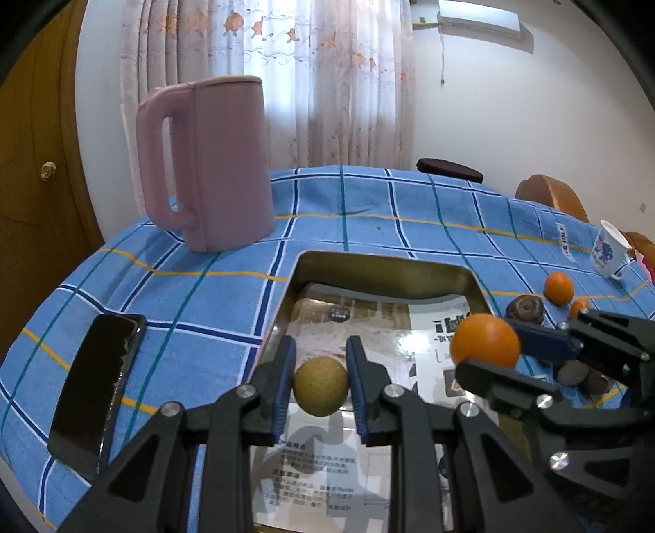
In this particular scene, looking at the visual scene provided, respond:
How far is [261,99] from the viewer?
0.242 meters

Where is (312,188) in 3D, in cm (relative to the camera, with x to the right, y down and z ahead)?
(-1.3, -14.7, 38.4)

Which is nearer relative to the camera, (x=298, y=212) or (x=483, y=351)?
(x=483, y=351)

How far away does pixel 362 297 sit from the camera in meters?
0.222

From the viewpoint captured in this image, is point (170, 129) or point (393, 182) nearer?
point (170, 129)

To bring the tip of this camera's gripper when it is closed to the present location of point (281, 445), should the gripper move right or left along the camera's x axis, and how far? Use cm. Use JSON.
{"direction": "left", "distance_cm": 2.3}

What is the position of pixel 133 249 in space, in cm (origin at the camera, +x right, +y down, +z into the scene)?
(-24.3, -4.1, 25.8)

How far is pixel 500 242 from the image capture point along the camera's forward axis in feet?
1.050

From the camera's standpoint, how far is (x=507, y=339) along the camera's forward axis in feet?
0.301

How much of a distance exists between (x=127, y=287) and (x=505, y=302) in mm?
417

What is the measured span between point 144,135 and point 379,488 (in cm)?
32.4

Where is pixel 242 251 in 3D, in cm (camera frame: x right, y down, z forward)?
(-9.6, -3.5, 29.5)

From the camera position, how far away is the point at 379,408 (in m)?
0.074

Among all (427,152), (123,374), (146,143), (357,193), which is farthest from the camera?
(427,152)

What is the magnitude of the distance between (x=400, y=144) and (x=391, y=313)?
227.4 cm

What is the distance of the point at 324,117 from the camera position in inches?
45.50

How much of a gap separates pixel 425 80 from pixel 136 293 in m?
2.760

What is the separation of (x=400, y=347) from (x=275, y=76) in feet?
3.983

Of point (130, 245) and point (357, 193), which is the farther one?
point (357, 193)

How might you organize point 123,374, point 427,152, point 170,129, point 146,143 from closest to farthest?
point 123,374 → point 146,143 → point 170,129 → point 427,152

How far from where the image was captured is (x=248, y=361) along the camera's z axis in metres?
0.171

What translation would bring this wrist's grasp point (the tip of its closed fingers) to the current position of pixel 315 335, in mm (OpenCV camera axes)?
(-4, 8, 61)

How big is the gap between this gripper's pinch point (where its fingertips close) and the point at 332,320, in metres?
0.074

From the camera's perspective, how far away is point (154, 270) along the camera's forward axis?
0.835ft

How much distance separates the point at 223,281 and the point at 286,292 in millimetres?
110

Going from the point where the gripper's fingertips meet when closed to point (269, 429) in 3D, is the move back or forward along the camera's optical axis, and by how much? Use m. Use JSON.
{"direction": "back", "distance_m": 0.065}

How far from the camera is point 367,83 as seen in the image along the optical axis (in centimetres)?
129.2
